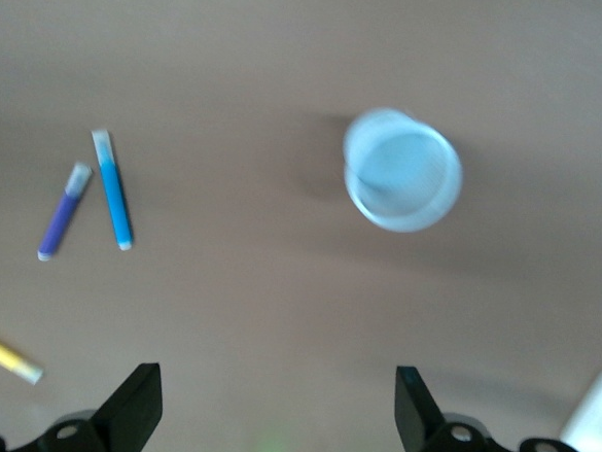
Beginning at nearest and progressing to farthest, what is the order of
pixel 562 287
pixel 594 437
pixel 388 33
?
1. pixel 388 33
2. pixel 562 287
3. pixel 594 437

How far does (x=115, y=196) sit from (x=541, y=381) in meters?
0.589

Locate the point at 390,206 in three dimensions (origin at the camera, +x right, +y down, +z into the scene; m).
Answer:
(0.084, -0.018, 0.374)

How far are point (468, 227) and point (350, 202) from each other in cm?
13.8

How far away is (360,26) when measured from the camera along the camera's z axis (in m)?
0.369

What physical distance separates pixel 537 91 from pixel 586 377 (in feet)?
1.295

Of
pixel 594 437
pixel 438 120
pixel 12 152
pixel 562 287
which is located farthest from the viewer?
pixel 594 437

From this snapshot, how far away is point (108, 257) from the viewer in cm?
47.6

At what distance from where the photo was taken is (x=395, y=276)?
472 millimetres

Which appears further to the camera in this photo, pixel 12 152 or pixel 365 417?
pixel 365 417

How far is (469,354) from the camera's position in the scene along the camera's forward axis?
0.513 m

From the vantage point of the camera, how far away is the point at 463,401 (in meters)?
0.545

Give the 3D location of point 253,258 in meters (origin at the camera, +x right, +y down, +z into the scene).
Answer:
(-0.055, 0.039, 0.470)

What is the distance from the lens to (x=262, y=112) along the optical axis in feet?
1.325

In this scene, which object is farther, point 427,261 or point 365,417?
point 365,417

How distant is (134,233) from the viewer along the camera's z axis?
0.462m

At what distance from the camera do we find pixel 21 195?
0.449 m

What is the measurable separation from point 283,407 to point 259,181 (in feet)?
1.088

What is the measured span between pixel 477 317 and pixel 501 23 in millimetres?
330

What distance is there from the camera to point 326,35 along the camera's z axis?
374mm

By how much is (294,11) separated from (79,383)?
0.551 m

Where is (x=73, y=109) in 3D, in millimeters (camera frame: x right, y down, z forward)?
(-233, -119, 411)

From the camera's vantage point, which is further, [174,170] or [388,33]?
[174,170]
